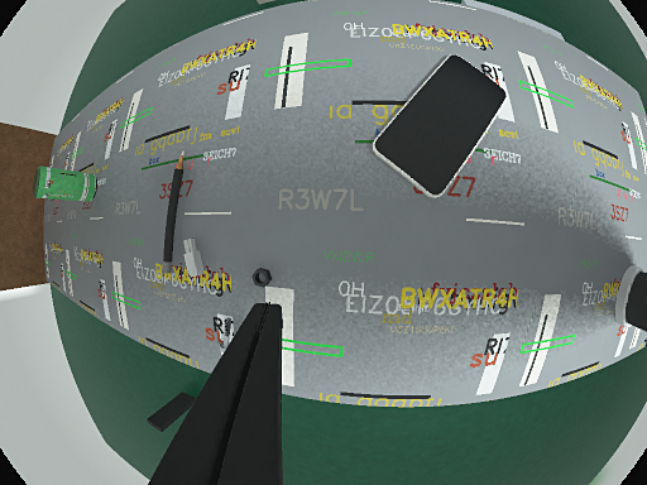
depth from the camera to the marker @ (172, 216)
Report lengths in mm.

240

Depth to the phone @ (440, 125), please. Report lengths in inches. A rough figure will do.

7

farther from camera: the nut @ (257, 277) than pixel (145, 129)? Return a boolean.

false

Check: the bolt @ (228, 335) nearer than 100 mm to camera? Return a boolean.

false

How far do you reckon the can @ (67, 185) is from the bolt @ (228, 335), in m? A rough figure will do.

0.38

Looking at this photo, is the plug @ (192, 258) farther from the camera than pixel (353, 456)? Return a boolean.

false

